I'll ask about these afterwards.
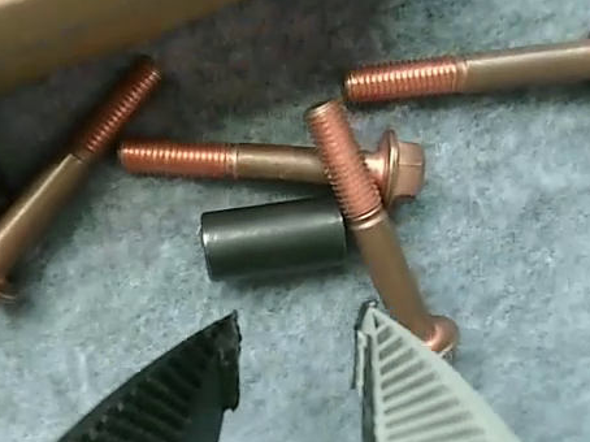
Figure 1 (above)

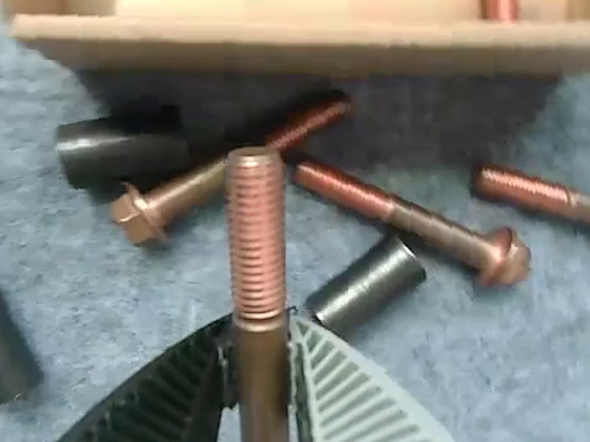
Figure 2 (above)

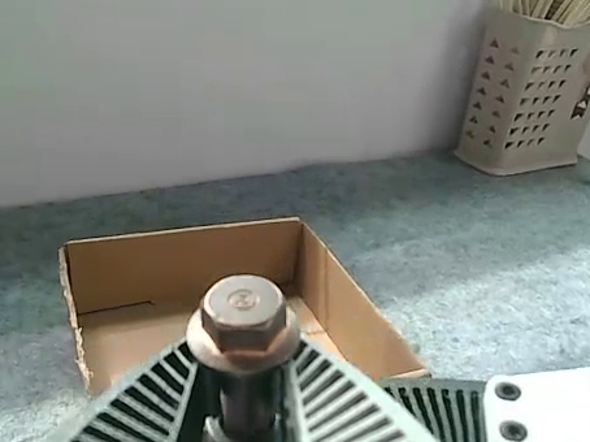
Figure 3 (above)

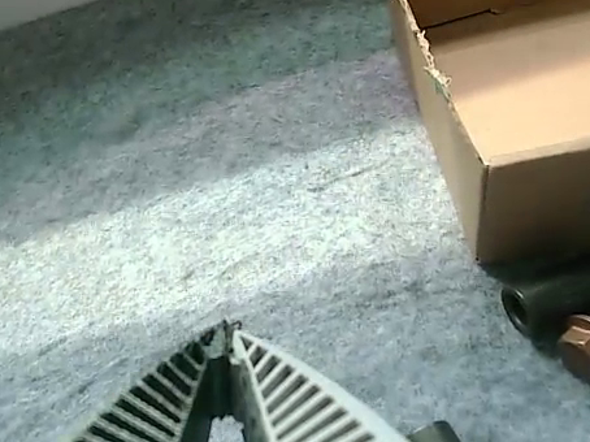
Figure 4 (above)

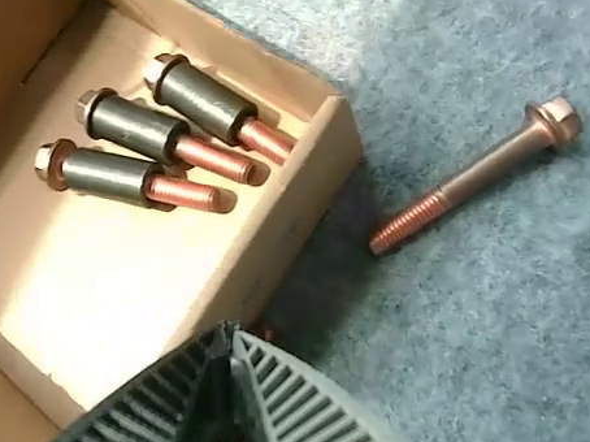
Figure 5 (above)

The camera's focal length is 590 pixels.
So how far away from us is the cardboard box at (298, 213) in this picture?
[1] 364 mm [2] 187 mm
[2] 187 mm

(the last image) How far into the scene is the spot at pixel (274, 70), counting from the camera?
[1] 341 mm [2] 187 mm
[2] 187 mm

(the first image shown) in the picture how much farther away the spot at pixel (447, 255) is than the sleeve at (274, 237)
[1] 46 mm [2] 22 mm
[2] 22 mm

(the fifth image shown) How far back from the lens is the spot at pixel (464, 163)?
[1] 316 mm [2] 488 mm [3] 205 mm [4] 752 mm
[3] 205 mm

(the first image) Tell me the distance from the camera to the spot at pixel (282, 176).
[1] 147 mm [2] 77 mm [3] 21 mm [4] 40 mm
[1] 147 mm

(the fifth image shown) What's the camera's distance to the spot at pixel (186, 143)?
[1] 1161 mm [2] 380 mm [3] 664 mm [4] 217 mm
[4] 217 mm

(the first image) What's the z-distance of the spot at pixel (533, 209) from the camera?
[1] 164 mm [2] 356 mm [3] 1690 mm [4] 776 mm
[1] 164 mm

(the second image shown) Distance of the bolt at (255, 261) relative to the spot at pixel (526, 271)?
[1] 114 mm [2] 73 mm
[1] 114 mm

